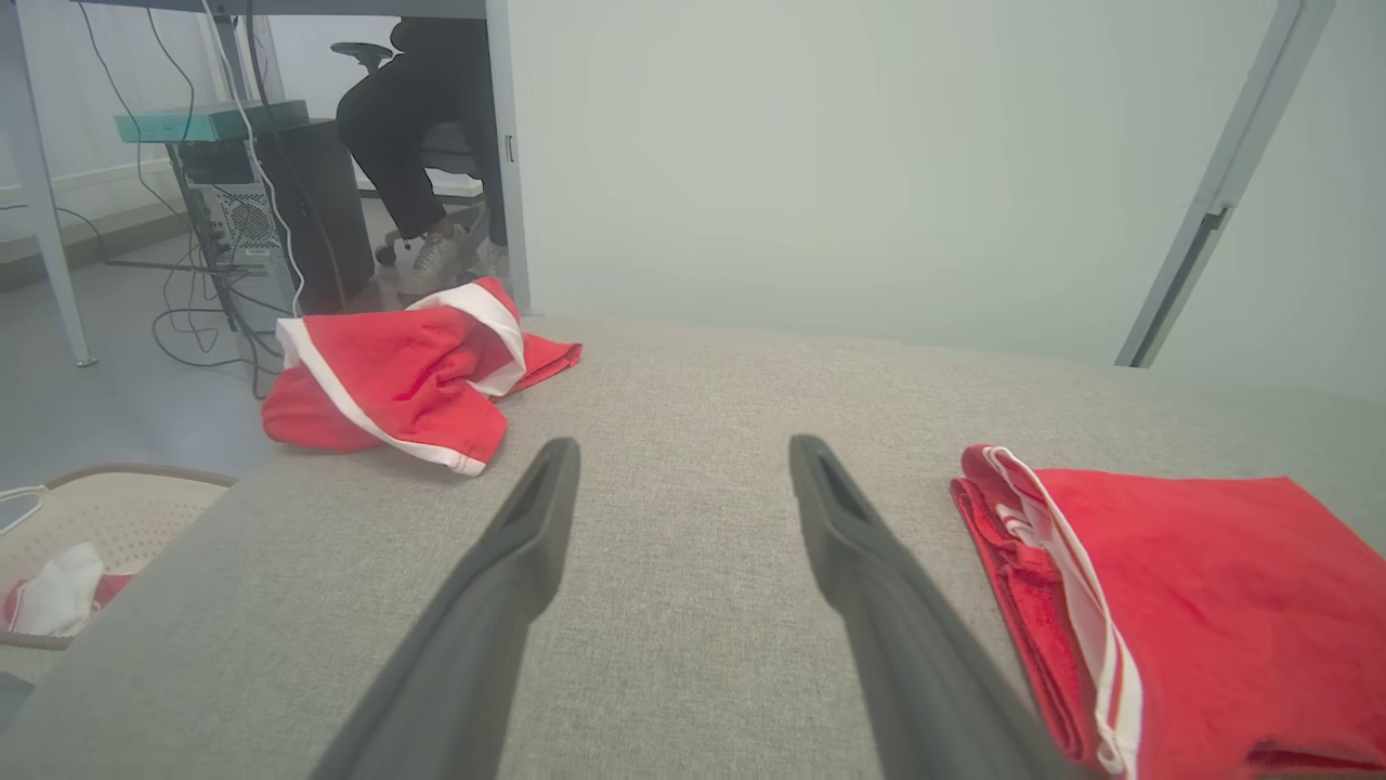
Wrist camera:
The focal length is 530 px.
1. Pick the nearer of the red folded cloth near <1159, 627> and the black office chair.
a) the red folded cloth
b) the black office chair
a) the red folded cloth
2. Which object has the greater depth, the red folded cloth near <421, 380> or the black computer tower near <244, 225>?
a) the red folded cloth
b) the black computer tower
b) the black computer tower
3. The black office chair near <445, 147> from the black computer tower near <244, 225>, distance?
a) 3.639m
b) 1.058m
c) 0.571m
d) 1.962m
c) 0.571m
